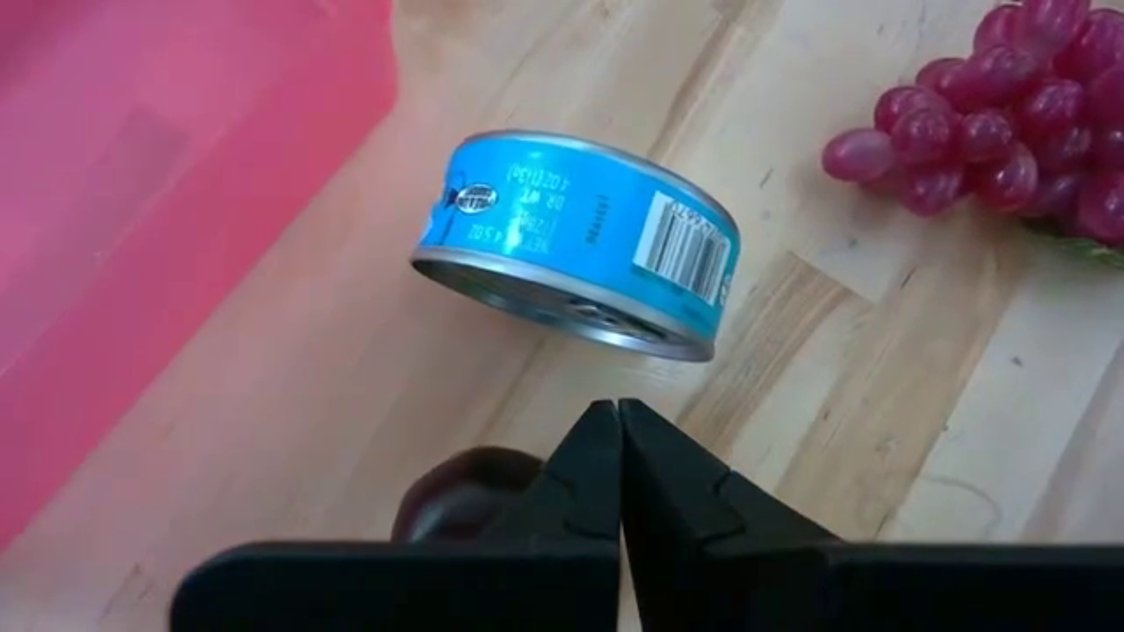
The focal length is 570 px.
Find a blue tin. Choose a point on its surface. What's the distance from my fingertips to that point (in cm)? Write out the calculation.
Where the fingertips would meet: pixel (619, 420), depth ≈ 11.0 cm
Blue tin: pixel (580, 246), depth ≈ 11.8 cm
Ahead = object depth - fingertip depth = 11.8 - 11.0 = 0.8 cm
Right of the fingertips ≈ -0.7 cm
Down from the fingertips ≈ -3.4 cm
Straight-line distance = √(ahead² + right² + down²) = √(0.8² + (-0.7)² + (-3.4)²) = 3.6 cm
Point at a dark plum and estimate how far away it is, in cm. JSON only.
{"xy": [461, 495], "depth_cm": 15.6}
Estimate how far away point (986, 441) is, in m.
0.207
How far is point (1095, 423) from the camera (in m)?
0.209
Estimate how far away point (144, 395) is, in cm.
19.2
